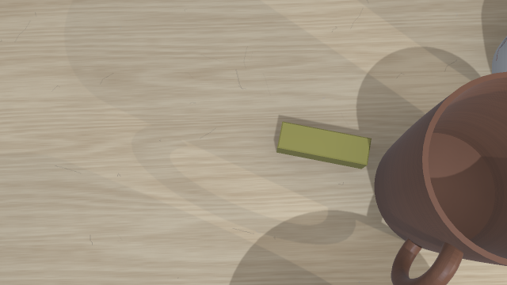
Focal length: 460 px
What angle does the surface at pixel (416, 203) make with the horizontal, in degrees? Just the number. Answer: 89
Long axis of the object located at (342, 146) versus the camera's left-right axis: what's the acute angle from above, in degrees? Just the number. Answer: 11
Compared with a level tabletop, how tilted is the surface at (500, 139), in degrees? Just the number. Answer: 87
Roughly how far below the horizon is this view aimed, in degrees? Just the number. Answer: 79
